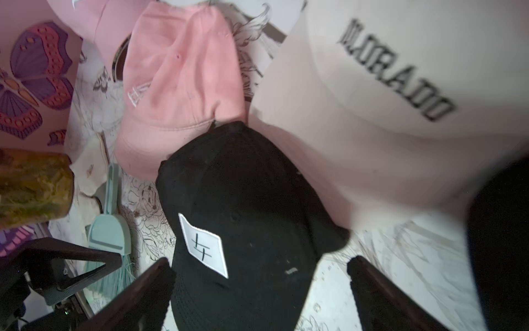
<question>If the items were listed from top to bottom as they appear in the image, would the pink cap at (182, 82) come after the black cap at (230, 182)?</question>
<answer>no</answer>
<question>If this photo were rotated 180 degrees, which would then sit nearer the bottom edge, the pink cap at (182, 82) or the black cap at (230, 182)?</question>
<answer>the pink cap</answer>
